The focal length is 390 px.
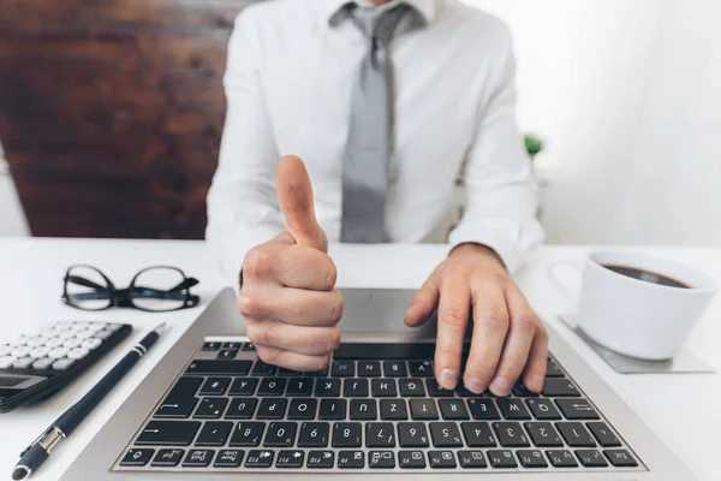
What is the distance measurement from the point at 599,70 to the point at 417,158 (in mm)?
1121

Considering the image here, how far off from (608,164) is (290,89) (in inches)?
52.9

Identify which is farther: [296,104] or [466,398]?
[296,104]

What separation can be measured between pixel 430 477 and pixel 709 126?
55.9 inches

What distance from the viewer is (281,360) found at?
30cm

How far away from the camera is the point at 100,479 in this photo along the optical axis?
8.4 inches

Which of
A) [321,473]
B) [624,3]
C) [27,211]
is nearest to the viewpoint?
[321,473]

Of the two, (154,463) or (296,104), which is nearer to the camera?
(154,463)

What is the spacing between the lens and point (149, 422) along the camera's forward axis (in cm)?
25

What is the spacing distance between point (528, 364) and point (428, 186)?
51 cm

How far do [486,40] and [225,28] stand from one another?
40.2 inches

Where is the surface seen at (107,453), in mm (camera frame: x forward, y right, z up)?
(227, -146, -123)

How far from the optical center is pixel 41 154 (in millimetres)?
1554

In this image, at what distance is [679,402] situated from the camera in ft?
1.00

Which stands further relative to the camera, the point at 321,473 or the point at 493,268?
the point at 493,268

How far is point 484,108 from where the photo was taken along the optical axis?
0.77 metres

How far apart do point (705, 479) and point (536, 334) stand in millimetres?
125

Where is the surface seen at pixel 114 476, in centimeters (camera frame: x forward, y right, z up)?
(22, -13, -13)

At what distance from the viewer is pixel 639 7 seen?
1.34 meters

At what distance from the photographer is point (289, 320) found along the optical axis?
31cm

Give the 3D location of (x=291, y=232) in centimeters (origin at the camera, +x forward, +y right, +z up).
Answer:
(31, -6, 1)

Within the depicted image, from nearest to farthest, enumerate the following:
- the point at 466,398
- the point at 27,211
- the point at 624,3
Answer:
the point at 466,398, the point at 624,3, the point at 27,211

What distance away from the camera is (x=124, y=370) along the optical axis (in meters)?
0.30
